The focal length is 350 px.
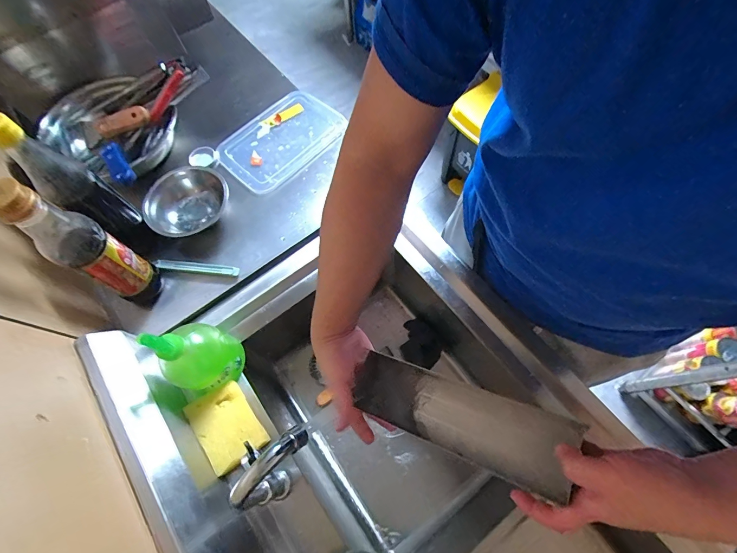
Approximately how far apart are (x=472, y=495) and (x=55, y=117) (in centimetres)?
97.5

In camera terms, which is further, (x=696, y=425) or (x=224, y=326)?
(x=696, y=425)

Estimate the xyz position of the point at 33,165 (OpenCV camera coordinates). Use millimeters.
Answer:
(-396, -131, 416)

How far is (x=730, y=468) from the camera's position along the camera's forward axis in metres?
0.28

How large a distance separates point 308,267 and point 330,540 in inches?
16.40

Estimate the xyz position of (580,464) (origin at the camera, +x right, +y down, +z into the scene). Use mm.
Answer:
(185, 165, 307)

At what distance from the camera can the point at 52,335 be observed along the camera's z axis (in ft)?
1.32

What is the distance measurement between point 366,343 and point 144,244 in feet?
1.25

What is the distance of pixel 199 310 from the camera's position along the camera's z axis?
1.789 ft

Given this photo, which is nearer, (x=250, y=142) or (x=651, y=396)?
(x=250, y=142)

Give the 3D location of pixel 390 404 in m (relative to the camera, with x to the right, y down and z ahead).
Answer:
(0.029, 0.166, 0.454)

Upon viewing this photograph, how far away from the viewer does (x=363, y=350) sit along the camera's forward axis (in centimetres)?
46.2

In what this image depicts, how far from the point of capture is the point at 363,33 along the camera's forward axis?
71.88 inches

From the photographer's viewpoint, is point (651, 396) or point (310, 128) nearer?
point (310, 128)

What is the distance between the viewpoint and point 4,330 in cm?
34.7

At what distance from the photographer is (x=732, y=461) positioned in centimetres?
28.2

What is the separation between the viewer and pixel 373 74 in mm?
315

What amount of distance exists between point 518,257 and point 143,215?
1.783 ft

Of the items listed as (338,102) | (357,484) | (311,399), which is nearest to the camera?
(357,484)

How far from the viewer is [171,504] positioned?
0.36 meters

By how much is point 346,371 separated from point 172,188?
0.43 m

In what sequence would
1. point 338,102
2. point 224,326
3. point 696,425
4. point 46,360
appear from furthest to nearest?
point 338,102, point 696,425, point 224,326, point 46,360

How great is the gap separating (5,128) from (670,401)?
1.57 metres
